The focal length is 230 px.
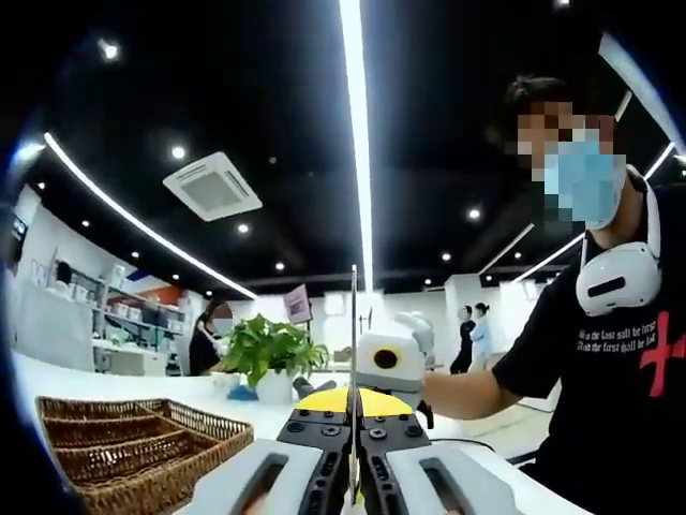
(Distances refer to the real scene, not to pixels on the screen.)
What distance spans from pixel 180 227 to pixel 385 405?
155.31 inches

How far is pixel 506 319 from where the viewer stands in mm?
4098

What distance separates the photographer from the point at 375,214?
2968 millimetres

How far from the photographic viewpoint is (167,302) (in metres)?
3.82

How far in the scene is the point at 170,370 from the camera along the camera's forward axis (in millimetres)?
2976

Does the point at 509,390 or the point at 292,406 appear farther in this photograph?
the point at 292,406

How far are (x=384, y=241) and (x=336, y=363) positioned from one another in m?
2.25

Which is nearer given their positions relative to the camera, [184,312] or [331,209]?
[331,209]

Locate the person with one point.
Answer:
(601, 355)

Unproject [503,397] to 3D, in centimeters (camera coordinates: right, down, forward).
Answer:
(27.8, 22.3, 31.3)

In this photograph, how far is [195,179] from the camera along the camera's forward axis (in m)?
1.73

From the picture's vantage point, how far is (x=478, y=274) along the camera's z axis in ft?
15.21

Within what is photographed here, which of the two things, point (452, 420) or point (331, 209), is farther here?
point (331, 209)

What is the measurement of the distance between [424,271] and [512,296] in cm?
226.3

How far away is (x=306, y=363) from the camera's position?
732 mm

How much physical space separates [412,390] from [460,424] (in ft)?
1.05

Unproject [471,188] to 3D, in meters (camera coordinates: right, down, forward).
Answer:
(1.475, -1.145, 2.447)

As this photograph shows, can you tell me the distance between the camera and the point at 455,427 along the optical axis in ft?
1.21

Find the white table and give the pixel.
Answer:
(63, 377)
